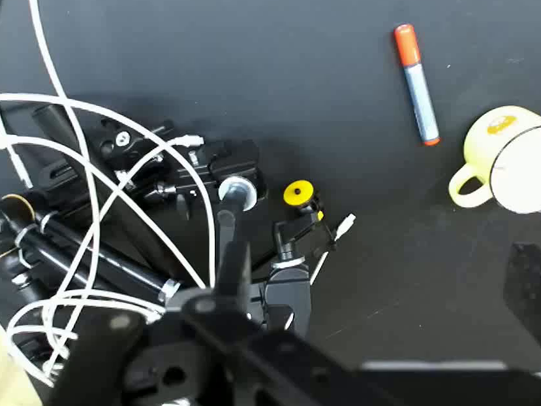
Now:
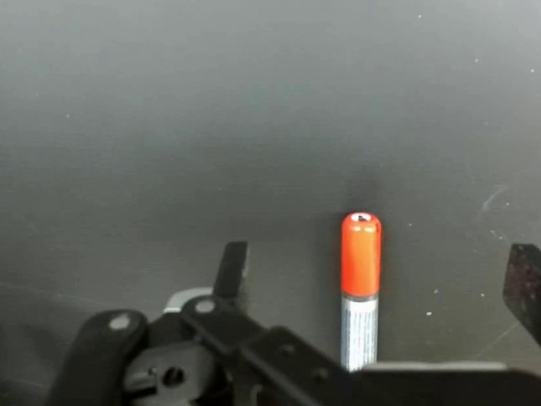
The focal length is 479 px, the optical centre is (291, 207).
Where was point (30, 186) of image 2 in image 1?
[251, 68]
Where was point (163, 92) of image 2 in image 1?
[298, 2]
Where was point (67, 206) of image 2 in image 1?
[269, 72]
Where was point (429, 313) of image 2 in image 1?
[448, 66]
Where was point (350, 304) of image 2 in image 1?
[409, 70]
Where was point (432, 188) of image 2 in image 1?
[430, 2]
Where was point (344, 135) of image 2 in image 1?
out of view
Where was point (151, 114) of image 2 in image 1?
[295, 14]
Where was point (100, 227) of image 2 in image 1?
[285, 78]
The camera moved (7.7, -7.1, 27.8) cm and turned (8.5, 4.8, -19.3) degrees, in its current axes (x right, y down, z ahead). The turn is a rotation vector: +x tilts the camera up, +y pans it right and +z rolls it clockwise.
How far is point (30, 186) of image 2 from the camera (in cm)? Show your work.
Same point in image 1: (251, 68)
Lens distortion: small
Without the rotation = (251, 68) rotated by (-8.5, -4.8, 19.3) degrees = (248, 129)
Parallax in x = 248 - 30 = 218 px
Pixels from centre = 248 - 291 = -43 px
Depth = (focal length · move right - pixels from centre · move ahead) / parallax = (479 · 7.7 - (-43) · 27.8) / 218 = (3688.3 - (-1195.4)) / 218 = 4883.7 / 218 = 22.4 cm
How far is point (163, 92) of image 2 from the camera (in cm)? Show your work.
Same point in image 1: (298, 2)
Lens distortion: small
Without the rotation = (298, 2) rotated by (-8.5, -4.8, 19.3) degrees = (312, 87)
Parallax in x = 312 - 163 = 149 px
Pixels from centre = 312 - 291 = 21 px
Depth = (focal length · move right - pixels from centre · move ahead) / parallax = (479 · 7.7 - 21 · 27.8) / 149 = (3688.3 - 583.8) / 149 = 3104.5 / 149 = 20.8 cm
